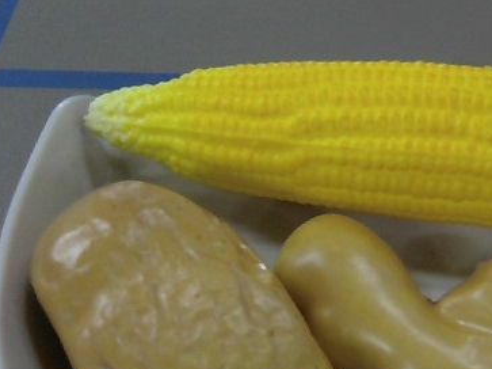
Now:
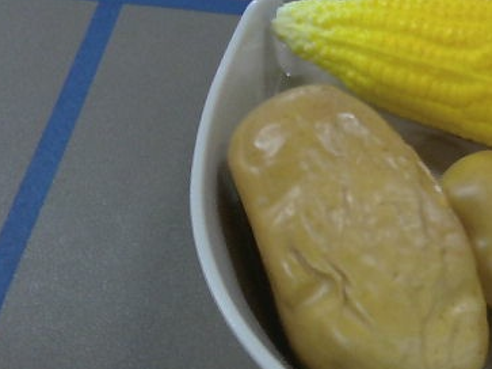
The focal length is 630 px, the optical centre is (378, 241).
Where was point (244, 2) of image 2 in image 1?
[107, 72]
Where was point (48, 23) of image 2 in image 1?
out of view
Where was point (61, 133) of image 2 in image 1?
out of view
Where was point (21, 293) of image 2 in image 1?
out of view
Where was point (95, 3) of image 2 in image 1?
out of view
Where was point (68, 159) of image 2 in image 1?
out of view
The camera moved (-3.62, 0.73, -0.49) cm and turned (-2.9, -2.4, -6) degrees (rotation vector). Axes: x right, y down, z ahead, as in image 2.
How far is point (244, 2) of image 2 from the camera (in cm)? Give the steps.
In image 1: (107, 72)
Lens distortion: small
With the camera's turn undone = (107, 72) rotated by (2.9, 2.4, 6) degrees = (154, 14)
Parallax in x = 154 - 244 = -90 px
Pixels from centre = 154 - 378 = -224 px
Depth = (focal length · move right - pixels from centre · move ahead) / parallax = (630 · (-3.62) - (-224) · (-0.49)) / (-90) = (-2280.6 - 109.76) / (-90) = -2390.36 / (-90) = 26.6 cm
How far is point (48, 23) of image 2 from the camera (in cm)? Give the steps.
In image 1: out of view, so can't triangulate
Estimated depth ≈ 25.5 cm
